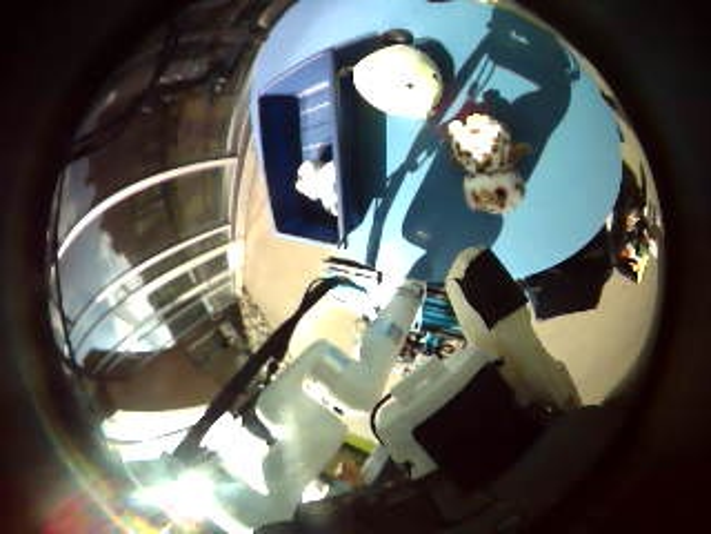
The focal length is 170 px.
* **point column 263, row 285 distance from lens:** 2.82m
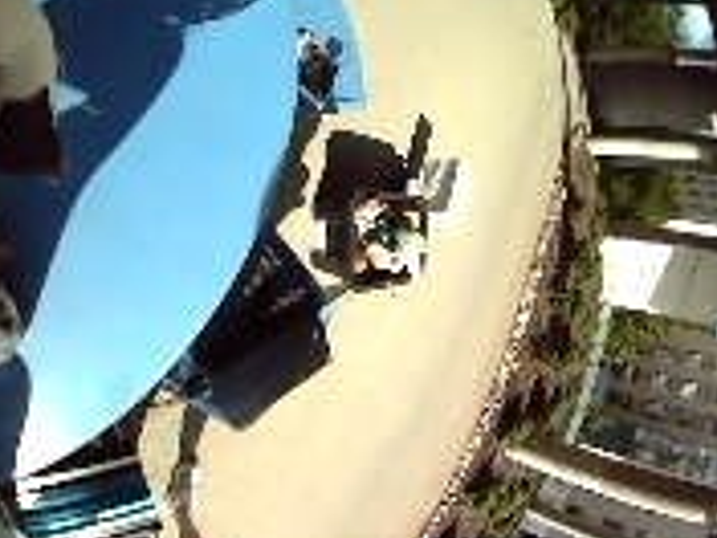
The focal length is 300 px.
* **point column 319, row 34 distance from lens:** 0.75m
